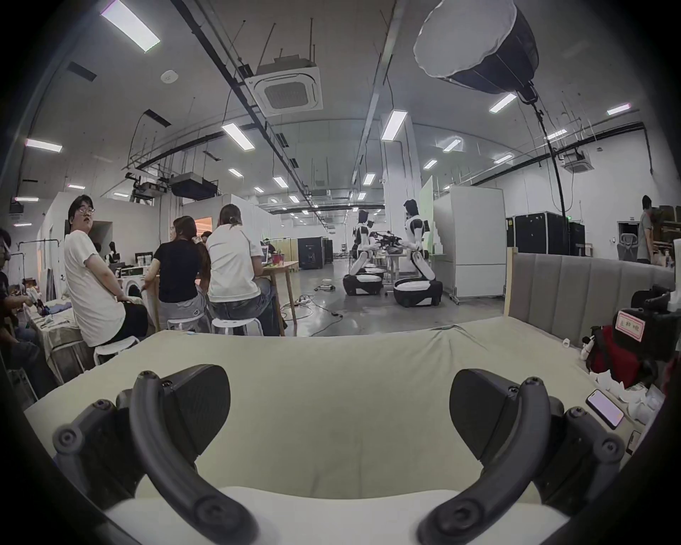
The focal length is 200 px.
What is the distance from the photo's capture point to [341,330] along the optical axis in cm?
209.5

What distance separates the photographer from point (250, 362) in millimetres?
641

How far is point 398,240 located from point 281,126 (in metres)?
5.544

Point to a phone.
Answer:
[604,408]

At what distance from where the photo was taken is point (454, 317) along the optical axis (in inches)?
84.82

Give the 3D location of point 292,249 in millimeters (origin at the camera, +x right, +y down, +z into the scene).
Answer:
(-1842, -874, 7389)

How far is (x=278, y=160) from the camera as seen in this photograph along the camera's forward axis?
619.0cm

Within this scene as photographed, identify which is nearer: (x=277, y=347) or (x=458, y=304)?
(x=277, y=347)

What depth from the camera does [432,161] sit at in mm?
6145

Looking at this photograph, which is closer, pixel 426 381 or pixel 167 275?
pixel 426 381

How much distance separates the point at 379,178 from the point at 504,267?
5534mm

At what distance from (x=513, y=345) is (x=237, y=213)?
5.926ft

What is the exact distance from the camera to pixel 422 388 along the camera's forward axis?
18.66 inches

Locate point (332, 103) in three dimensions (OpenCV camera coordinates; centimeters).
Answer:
(-23.3, -455.2, 417.3)

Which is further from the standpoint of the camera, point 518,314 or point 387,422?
point 518,314

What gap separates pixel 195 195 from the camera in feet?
17.704

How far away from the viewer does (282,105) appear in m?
2.366

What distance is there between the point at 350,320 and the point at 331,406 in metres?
1.956
